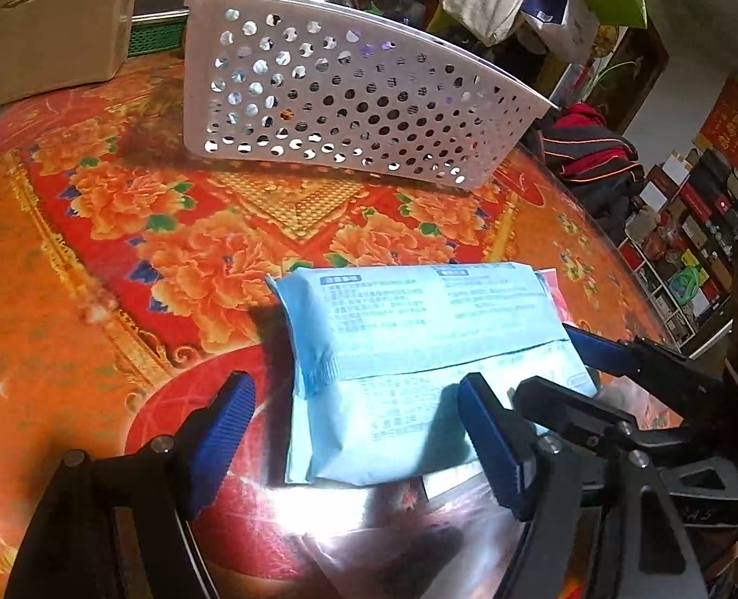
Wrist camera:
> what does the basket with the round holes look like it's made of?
it looks like it's made of plastic.
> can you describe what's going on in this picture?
black gripper fingers reach in over a table with a bright orange and red floral covering, where a light blue packet is lying. a pale basket full of round holes sits behind it, with part of a brown box off to the left. the background is cluttered, with a dark and red bag or piece of clothing and some packed shelves on the right.
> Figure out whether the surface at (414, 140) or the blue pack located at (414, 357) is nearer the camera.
the blue pack located at (414, 357)
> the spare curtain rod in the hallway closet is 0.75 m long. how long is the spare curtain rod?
the spare curtain rod is 0.75 m long.
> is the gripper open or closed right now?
the gripper looks open.
